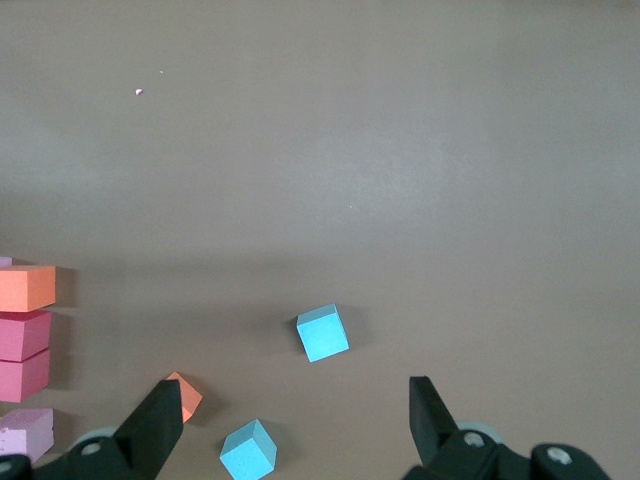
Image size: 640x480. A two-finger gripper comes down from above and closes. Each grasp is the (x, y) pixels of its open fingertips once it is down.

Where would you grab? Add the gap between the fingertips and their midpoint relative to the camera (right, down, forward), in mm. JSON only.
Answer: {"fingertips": [[297, 339], [348, 321]], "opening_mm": 82, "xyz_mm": [1, 136, 595]}

